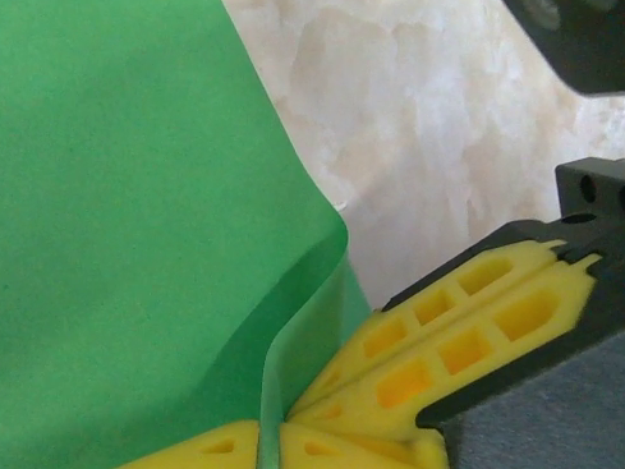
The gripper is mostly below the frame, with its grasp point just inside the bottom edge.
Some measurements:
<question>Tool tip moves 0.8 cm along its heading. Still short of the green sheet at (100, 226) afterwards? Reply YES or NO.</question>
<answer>YES</answer>
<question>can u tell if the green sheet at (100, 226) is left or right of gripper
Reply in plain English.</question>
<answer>To reach the green sheet at (100, 226), the hand has to go left.</answer>
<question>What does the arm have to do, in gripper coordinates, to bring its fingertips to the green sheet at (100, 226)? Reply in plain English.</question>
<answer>The TCP reaches the green sheet at (100, 226) after a tool-frame translation of 3.3 cm left, 3.6 cm up and 2.0 cm forward.</answer>
